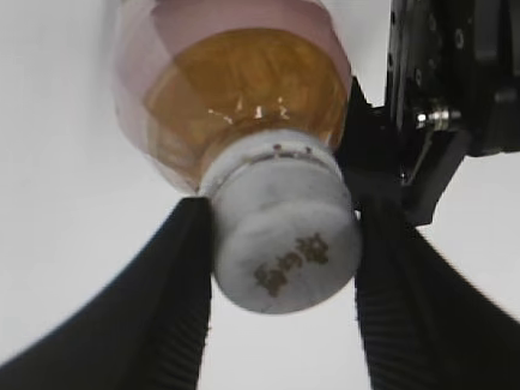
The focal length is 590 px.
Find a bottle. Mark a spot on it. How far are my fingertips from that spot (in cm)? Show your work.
Where the fingertips would meet: at (286, 246), depth ≈ 12.1 cm
Bottle: at (233, 75), depth ≈ 13.7 cm
Forward = object depth - fingertip depth = 13.7 - 12.1 = 1.6 cm
Right of the fingertips ≈ -1.3 cm
Down from the fingertips ≈ -3.7 cm
Distance = √(forward² + right² + down²) = √(1.6² + (-1.3)² + (-3.7)²) = 4.2 cm
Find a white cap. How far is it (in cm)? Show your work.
Location: (288, 240)
Edges: (266, 132), (296, 310)
Size in the image = √((296 - 266)² + (310 - 132)²) = 181 px
True size ≈ 3.5 cm
Distance from the camera = focal length × true size / size in the image = 590 × 3.5 / 181 = 11.4 cm
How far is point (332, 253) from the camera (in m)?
0.110
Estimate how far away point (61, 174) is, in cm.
33.9
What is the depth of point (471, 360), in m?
0.068
